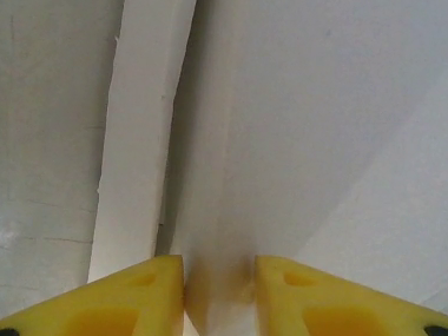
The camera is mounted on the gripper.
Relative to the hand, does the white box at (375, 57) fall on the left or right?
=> right
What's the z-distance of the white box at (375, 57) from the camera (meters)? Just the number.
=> 0.112
